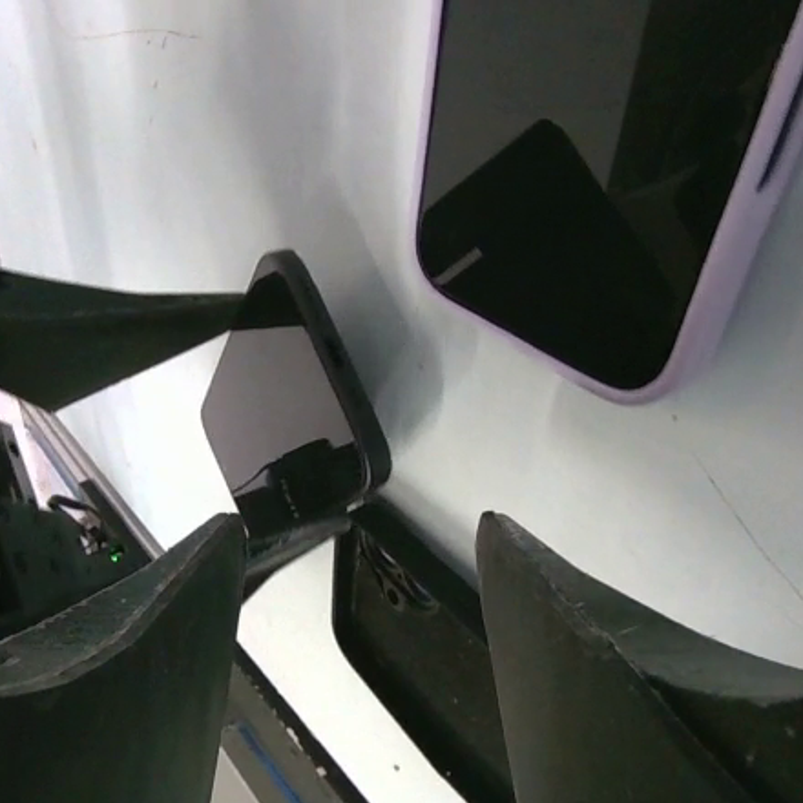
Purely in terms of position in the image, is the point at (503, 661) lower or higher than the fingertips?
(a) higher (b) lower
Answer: (b) lower
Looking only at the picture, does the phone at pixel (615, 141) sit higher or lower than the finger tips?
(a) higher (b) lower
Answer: (a) higher
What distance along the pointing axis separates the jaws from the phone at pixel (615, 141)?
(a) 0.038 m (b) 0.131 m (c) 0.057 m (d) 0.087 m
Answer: (a) 0.038 m
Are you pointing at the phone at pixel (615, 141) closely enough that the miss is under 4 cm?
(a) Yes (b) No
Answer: (b) No
